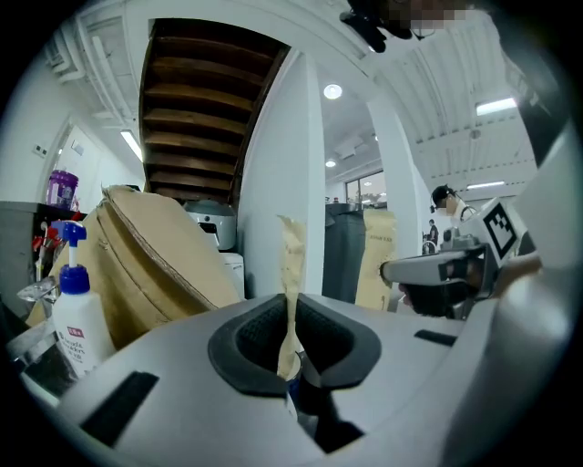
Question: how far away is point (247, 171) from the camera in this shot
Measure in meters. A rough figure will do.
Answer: That's 1.84m.

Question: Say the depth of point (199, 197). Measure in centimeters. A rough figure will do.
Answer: About 176cm.

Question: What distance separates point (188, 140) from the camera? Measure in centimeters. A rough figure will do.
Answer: Roughly 116cm.

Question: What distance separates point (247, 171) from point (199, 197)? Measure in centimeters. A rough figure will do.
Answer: About 80cm.

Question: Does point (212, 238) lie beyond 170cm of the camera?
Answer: no

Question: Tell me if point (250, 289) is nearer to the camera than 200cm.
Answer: yes

